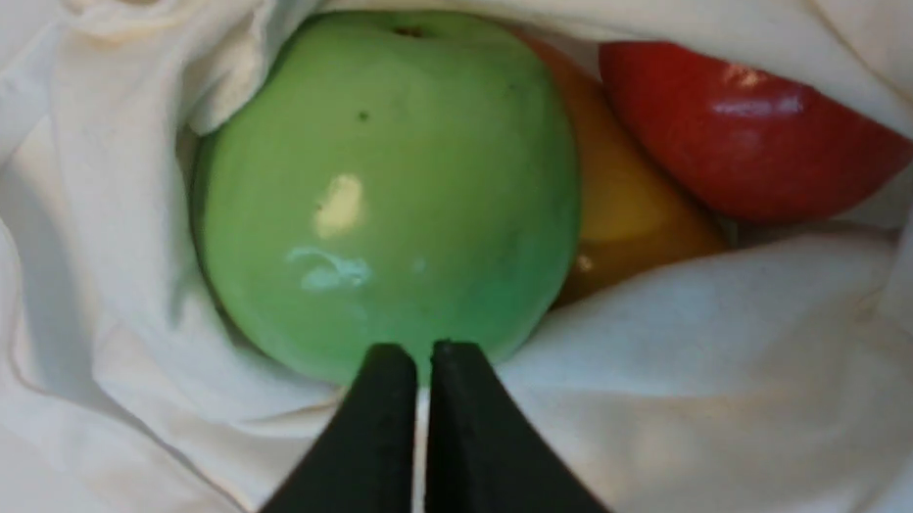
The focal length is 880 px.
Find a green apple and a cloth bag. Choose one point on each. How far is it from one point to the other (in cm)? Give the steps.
Green apple: pixel (387, 210), depth: about 15.6 cm
Cloth bag: pixel (779, 387), depth: about 18.7 cm
Offset in the image plane: about 9.0 cm
Depth offset = 18.7 - 15.6 = 3.1 cm
Distance = sqrt(offset in the image plane^2 + depth offset^2) = sqrt(9.0^2 + 3.1^2) = 9.5 cm
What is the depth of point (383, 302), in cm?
15.9
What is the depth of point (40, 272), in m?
0.292
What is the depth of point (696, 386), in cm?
18.6
